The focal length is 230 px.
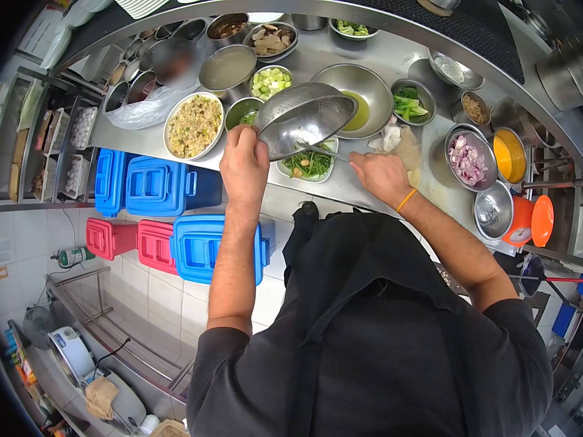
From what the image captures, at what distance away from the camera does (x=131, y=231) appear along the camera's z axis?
1331 mm

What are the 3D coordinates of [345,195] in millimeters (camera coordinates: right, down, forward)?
(148, -63, 606)

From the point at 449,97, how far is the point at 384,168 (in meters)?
0.528

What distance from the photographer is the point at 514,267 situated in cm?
96.8

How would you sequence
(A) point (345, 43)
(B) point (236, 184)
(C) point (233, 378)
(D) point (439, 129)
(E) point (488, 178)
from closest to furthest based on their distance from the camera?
(C) point (233, 378) → (B) point (236, 184) → (E) point (488, 178) → (D) point (439, 129) → (A) point (345, 43)

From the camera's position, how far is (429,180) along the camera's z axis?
21.22 inches

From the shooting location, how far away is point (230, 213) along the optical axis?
1.254ft

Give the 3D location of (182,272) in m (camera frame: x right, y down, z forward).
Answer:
(-0.530, 0.255, 0.970)

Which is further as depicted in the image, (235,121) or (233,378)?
(235,121)

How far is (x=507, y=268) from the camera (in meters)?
1.006

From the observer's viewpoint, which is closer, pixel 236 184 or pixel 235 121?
pixel 236 184

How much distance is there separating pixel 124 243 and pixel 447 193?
74.33 inches

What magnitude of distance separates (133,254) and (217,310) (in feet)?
6.573

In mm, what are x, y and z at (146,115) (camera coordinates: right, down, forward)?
(-510, -353, 598)

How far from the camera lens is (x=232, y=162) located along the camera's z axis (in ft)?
1.110

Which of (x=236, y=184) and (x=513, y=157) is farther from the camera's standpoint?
(x=513, y=157)

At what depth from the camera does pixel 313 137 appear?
1.685 feet

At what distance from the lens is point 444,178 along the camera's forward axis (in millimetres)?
533

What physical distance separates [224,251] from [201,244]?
661 mm

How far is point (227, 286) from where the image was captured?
1.238ft

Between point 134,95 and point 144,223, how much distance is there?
0.754 m

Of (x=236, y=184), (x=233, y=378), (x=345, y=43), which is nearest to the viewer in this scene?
(x=233, y=378)

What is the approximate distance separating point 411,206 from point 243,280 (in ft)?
1.117
